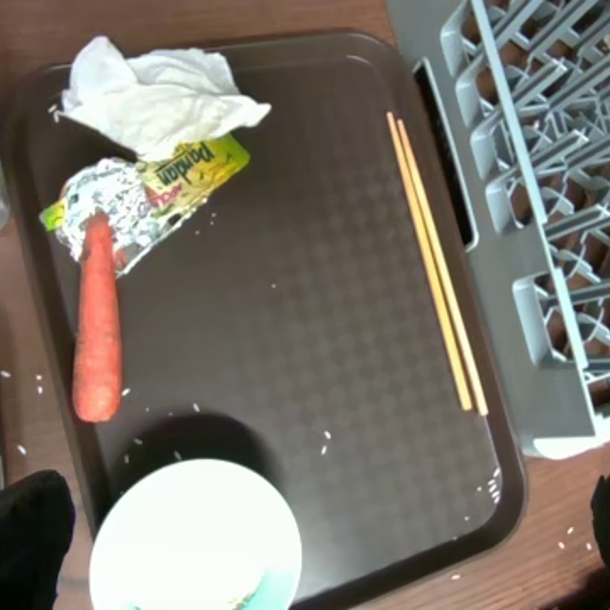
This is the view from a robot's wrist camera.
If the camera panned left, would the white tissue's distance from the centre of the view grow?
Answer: no
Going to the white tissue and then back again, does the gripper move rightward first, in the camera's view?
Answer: no
